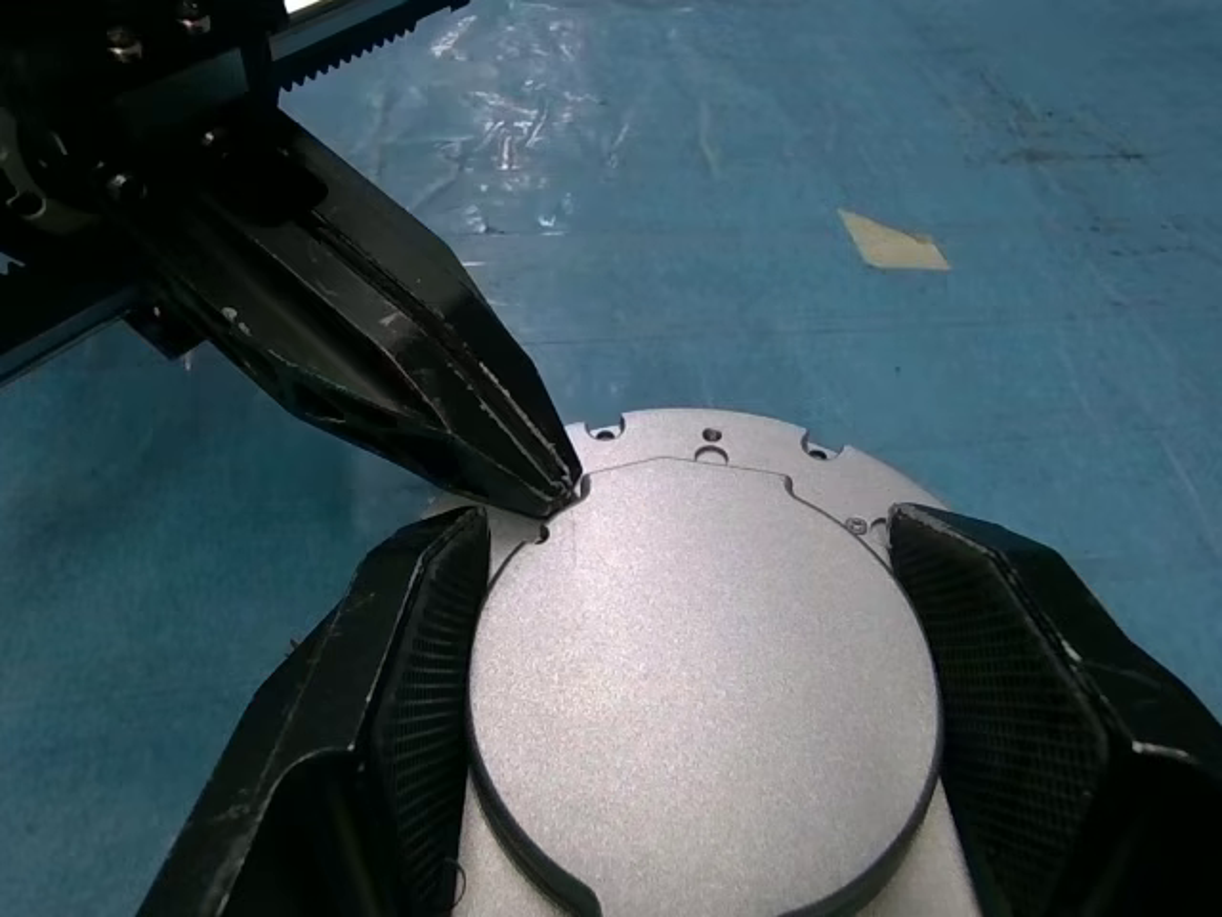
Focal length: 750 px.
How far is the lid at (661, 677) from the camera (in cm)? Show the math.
True span ≈ 5.0 cm
Edges: (470, 680), (932, 673)
Span in pixels = √((932 - 470)² + (680 - 673)²) = 462 px
Depth = focal length × true span / span in pixels = 750 × 5.0 / 462 = 8.1 cm
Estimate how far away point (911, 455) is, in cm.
17.1
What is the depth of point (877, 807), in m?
0.072
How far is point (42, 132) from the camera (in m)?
0.090
